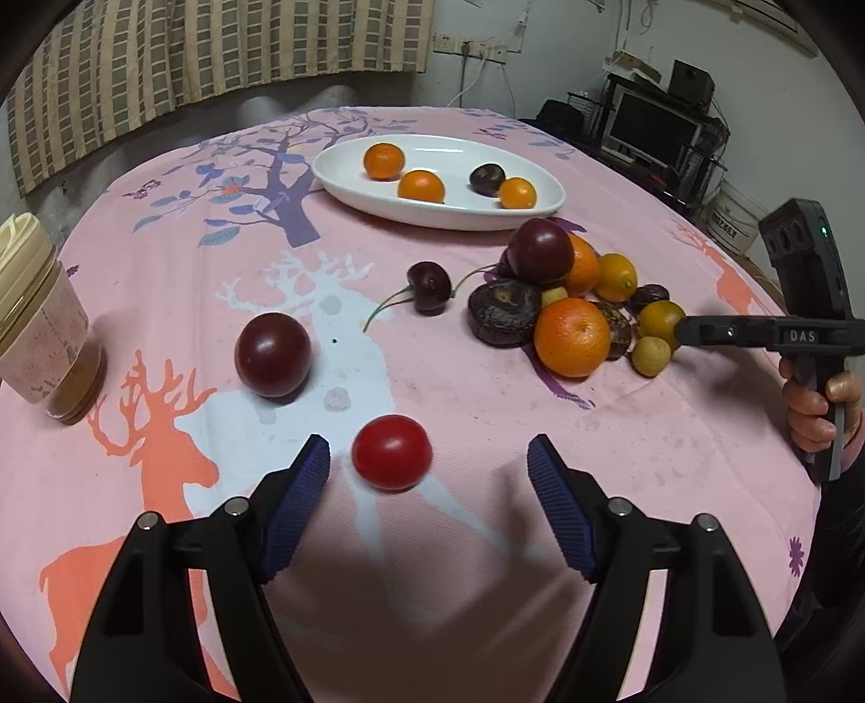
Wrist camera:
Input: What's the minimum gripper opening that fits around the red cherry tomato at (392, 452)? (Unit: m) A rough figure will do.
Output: about 0.03 m
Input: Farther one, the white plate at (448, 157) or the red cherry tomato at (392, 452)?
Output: the white plate
